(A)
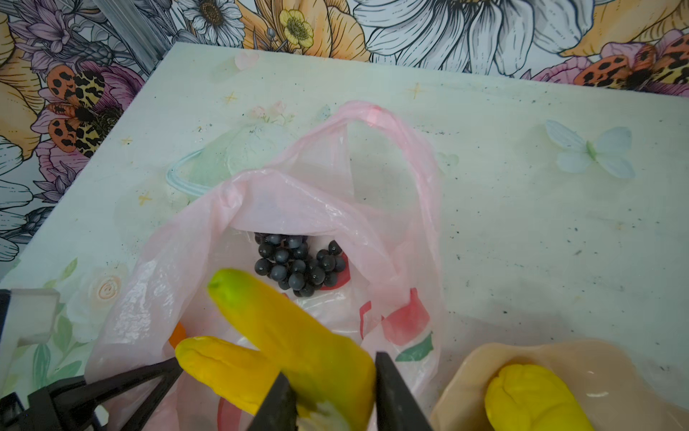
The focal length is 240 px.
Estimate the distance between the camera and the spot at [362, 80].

16.7 inches

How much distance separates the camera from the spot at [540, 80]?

15.3 inches

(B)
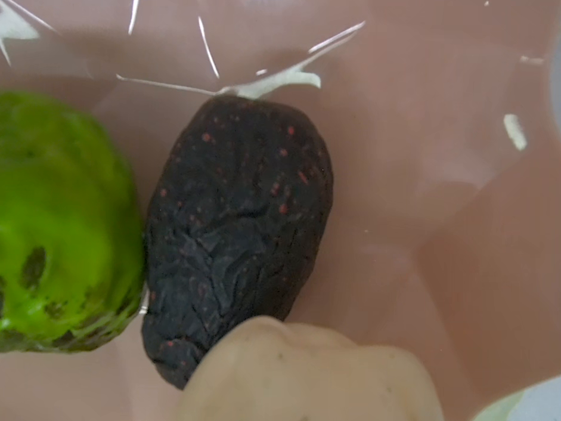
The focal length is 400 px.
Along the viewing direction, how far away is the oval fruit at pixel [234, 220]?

4.0 inches

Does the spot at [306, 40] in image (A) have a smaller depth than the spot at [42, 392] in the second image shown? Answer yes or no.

no

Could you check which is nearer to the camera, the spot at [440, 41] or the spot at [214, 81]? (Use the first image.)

the spot at [440, 41]

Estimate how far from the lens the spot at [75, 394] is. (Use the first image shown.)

6.4 inches

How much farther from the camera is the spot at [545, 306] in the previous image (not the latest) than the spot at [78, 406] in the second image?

4.8 inches

